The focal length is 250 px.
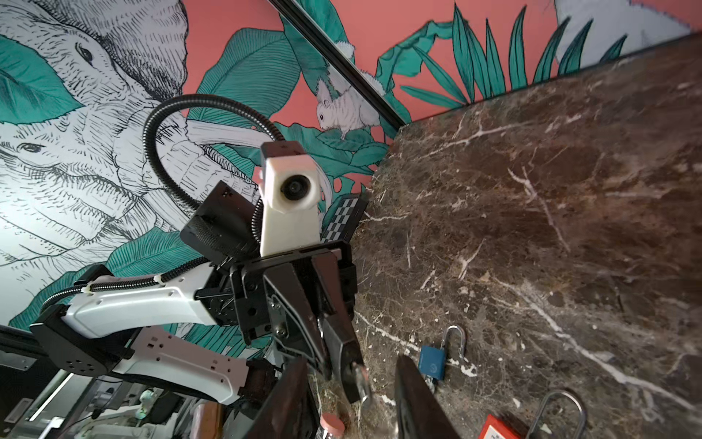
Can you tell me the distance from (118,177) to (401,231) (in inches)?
27.43

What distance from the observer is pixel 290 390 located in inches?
2.89

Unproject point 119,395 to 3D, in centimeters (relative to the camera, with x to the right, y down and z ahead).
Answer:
(-75.1, 51.3, 80.2)

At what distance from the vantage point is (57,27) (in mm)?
522

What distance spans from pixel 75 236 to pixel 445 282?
0.840m

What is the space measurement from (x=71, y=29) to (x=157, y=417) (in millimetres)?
1346

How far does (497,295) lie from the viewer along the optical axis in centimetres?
32.6

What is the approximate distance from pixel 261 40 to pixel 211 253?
0.673m

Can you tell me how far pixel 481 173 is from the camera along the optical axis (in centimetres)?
45.0

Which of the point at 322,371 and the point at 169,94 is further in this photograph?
the point at 169,94

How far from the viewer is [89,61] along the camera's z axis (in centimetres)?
55.0

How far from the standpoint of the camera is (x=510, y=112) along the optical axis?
0.465m

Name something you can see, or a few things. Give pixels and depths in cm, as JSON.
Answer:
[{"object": "key", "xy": [361, 379], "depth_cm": 11.5}, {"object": "blue padlock", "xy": [432, 361], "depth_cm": 33.7}]

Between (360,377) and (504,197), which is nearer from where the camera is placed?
(360,377)

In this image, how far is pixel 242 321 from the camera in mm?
189

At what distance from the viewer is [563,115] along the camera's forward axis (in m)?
0.376

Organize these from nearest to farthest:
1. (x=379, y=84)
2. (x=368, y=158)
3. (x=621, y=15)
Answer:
(x=621, y=15), (x=379, y=84), (x=368, y=158)

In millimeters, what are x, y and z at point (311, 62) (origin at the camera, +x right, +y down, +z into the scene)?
(-110, -467, 743)
